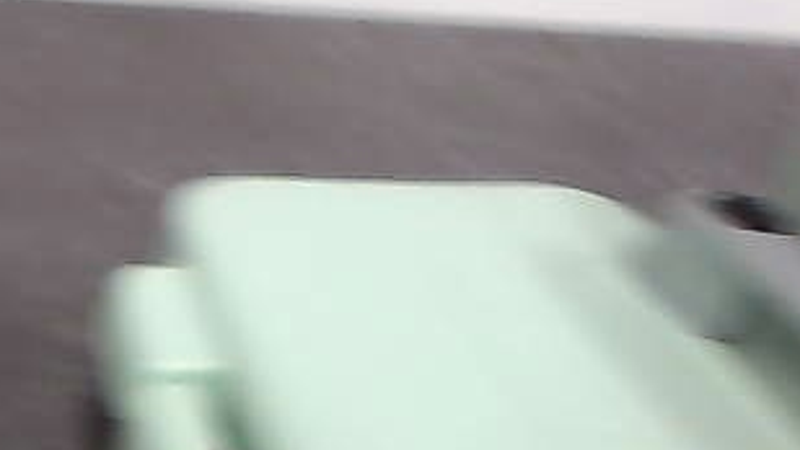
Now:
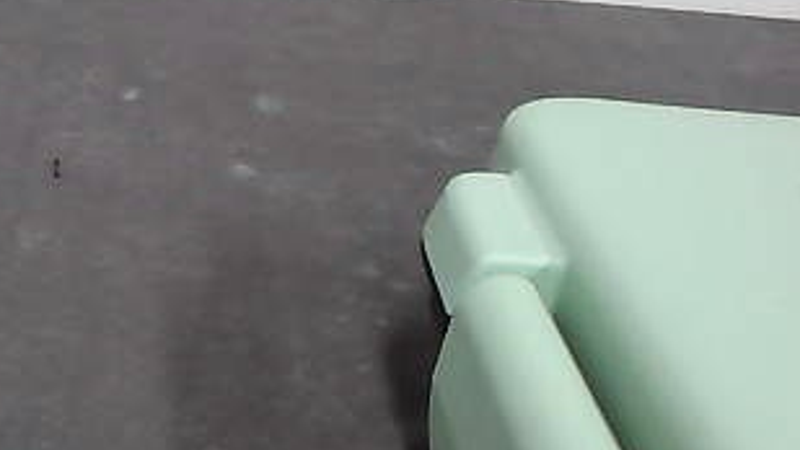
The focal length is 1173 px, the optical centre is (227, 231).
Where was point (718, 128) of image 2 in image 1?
[367, 204]
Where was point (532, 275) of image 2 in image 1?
[194, 381]
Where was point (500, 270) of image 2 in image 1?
[162, 377]
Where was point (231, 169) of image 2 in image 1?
out of view
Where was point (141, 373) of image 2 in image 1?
out of view
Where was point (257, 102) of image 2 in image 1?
out of view
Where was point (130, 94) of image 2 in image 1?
out of view
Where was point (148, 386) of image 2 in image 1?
out of view
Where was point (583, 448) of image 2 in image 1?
out of view
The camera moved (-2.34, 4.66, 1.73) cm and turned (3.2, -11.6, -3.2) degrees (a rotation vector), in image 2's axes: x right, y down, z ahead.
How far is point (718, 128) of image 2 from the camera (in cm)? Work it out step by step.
In image 1: (367, 204)
Lens distortion: small
With the camera's turn undone = (367, 204) rotated by (-3.2, 11.6, 3.2) degrees = (617, 285)
Shift in y = 285 - 128 = 157 px
Pixels from centre = 285 - 231 = 54 px
Depth = (focal length · move down - pixels from centre · move ahead) / shift = (1173 · 4.66 - 54 · 1.73) / 157 = (5466.18 - 93.42) / 157 = 5372.76 / 157 = 34.2 cm
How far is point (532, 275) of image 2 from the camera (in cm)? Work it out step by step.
In image 1: (194, 381)
Lens distortion: small
With the camera's turn undone = (194, 381) rotated by (-3.2, 11.6, 3.2) degrees = (424, 456)
Shift in y = 456 - 275 = 181 px
Pixels from centre = 456 - 231 = 225 px
Depth = (focal length · move down - pixels from centre · move ahead) / shift = (1173 · 4.66 - 225 · 1.73) / 181 = (5466.18 - 389.25) / 181 = 5076.93 / 181 = 28.0 cm
